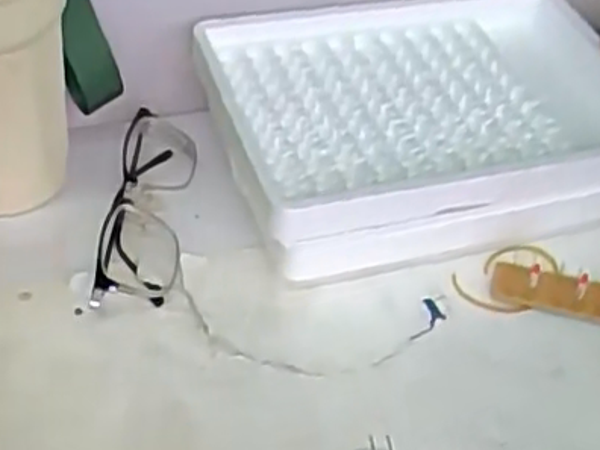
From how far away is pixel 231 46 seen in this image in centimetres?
52.3

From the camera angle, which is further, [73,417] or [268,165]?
[268,165]

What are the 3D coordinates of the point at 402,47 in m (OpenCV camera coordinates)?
(0.061, -0.106, 0.544)

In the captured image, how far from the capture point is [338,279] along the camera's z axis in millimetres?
462

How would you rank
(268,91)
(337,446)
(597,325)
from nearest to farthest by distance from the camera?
1. (337,446)
2. (597,325)
3. (268,91)

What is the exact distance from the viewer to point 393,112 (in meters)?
0.503

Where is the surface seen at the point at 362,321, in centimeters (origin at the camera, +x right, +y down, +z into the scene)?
(3.1, 4.8, 44.2)

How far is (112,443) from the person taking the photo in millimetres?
383

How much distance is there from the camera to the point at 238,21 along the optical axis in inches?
20.92

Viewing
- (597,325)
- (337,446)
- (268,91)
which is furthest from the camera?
(268,91)

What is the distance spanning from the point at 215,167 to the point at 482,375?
0.201 meters

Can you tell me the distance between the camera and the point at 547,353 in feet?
1.422

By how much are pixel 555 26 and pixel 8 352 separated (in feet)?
1.257

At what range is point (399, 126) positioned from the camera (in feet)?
1.625

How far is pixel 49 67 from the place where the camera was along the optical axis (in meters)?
0.427

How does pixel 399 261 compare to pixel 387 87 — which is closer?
pixel 399 261

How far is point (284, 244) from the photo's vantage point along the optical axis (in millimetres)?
431

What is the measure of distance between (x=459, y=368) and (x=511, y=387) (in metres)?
0.025

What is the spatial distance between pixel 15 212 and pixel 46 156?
0.125 ft

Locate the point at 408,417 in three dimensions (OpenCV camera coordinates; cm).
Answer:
(4.9, 8.7, 40.3)

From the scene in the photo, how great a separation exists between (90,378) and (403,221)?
169mm

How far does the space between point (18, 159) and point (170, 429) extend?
0.166m

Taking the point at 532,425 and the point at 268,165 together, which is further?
the point at 268,165
